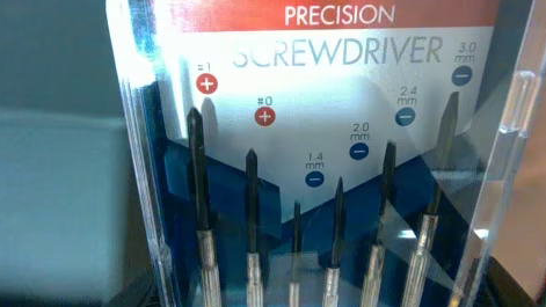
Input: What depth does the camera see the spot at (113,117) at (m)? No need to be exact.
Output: 0.22 metres
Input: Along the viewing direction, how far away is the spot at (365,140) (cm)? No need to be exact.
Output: 6 centimetres
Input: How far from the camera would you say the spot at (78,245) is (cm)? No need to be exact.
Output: 30 centimetres
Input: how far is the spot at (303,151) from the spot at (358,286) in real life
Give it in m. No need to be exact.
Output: 0.03 metres
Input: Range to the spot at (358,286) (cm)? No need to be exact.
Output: 7 centimetres
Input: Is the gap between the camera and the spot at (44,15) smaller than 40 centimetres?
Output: yes
